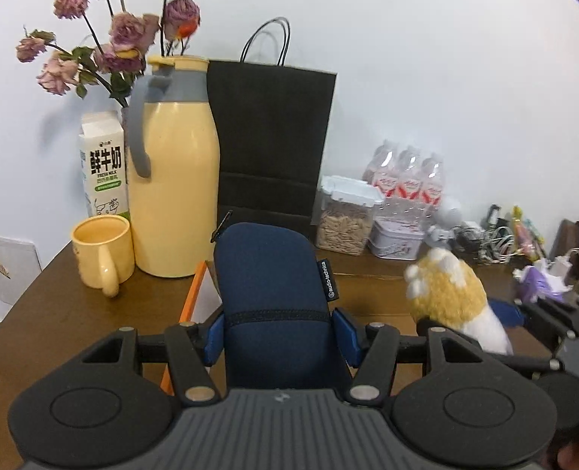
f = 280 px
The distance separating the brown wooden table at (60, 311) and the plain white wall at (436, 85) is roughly 82.3 centimetres.
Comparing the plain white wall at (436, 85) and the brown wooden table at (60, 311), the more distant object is the plain white wall.
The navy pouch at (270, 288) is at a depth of 13.7 centimetres.
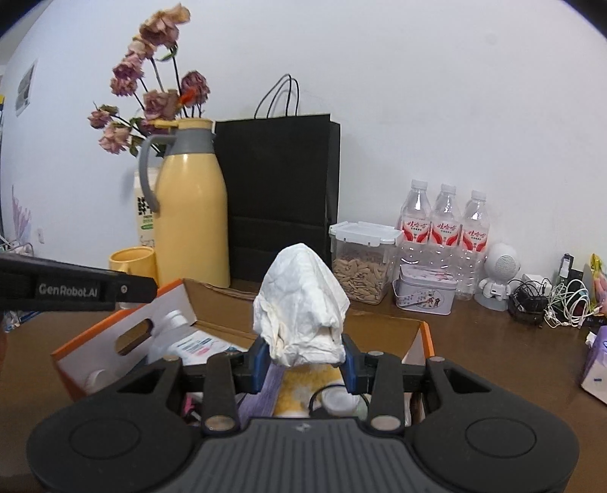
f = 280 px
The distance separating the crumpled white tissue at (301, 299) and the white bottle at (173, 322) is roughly 18.1 centimetres.
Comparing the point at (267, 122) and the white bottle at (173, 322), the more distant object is the point at (267, 122).
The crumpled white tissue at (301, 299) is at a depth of 12.4 centimetres.
